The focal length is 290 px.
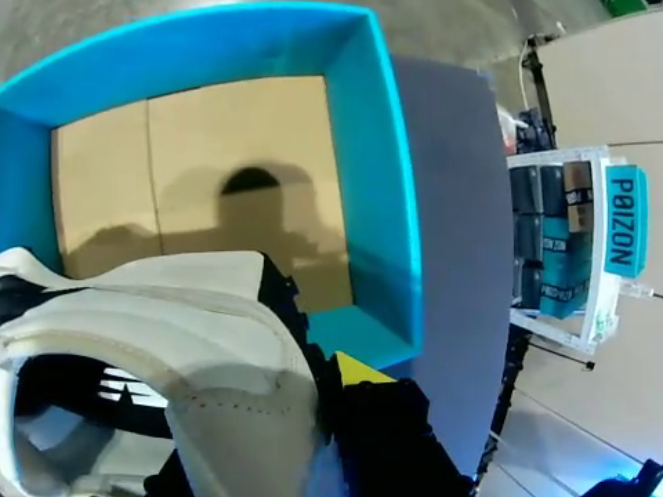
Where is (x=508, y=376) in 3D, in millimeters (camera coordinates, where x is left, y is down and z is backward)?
(-1160, 816, -1493)

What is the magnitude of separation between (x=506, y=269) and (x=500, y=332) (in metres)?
0.120

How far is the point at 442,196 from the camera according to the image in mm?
387

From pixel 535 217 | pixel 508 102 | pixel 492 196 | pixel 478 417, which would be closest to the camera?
pixel 492 196

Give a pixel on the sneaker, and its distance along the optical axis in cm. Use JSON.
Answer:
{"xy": [113, 337], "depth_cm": 6.5}

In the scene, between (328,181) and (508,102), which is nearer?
(328,181)

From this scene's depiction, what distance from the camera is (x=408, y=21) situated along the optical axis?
1.184 meters

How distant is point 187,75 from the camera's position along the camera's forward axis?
0.235m

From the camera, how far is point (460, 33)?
4.260 ft

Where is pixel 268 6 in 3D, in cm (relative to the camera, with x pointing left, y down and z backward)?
(4.4, -18.4, -16.0)

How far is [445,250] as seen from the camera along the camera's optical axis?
0.397 meters

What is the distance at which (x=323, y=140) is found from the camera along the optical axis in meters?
0.322

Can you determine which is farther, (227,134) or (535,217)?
(535,217)

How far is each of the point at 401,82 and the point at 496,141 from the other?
7.91 inches

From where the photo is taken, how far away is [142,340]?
66 mm

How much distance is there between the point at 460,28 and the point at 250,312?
203.1cm

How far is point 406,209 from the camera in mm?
215

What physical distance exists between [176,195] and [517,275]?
1.450 meters
